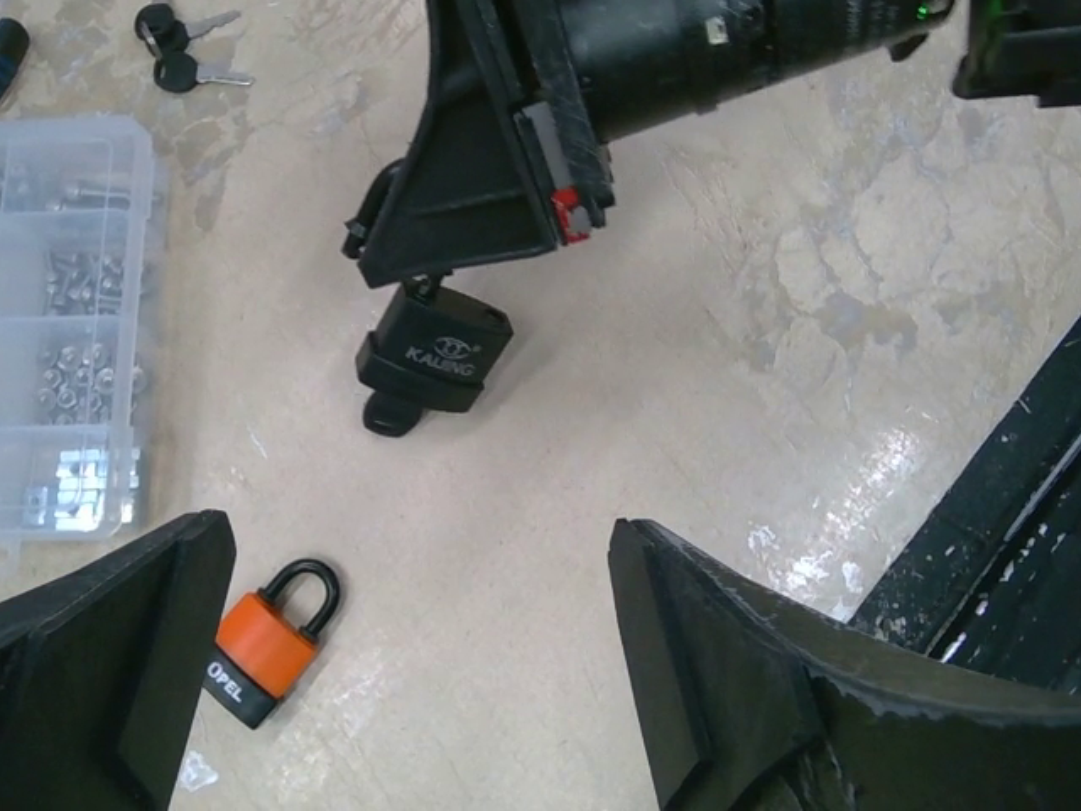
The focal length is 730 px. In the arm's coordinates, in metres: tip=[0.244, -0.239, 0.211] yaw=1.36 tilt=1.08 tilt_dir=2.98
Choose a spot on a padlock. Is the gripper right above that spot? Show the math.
Padlock: at (264, 654)
Going straight down, the gripper lands at: (471, 563)
Offset right in the picture: about -0.089 m
Offset up in the picture: about -0.040 m
Picture right, in the arm's axes = (cos(yaw), sin(yaw)) = (cos(1.36), sin(1.36)) = (0.209, 0.978)
Picture up, in the arm's axes = (-sin(yaw), cos(yaw)) = (-0.978, 0.209)
Move = offset right * picture right + offset up * picture up = -0.089 * (0.209, 0.978) + (-0.040) * (-0.978, 0.209) = (0.021, -0.095) m
New position = tip + move = (0.244, -0.239) + (0.021, -0.095) = (0.265, -0.334) m
Distance to move = sqrt(0.021^2 + (-0.095)^2) = 0.097 m
Lined up (within 0.02 m)? 0.097 >= 0.02, so no
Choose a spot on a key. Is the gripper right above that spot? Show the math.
Key: at (179, 75)
Going straight down, the gripper lands at: (471, 563)
Offset right in the picture: about -0.159 m
Offset up in the picture: about 0.259 m
Picture right, in the arm's axes = (cos(yaw), sin(yaw)) = (cos(1.36), sin(1.36)) = (0.209, 0.978)
Picture up, in the arm's axes = (-sin(yaw), cos(yaw)) = (-0.978, 0.209)
Move = offset right * picture right + offset up * picture up = -0.159 * (0.209, 0.978) + 0.259 * (-0.978, 0.209) = (-0.287, -0.101) m
New position = tip + move = (0.244, -0.239) + (-0.287, -0.101) = (-0.043, -0.340) m
Distance to move = sqrt((-0.287)^2 + (-0.101)^2) = 0.304 m
Lined up (within 0.02 m)? 0.304 >= 0.02, so no
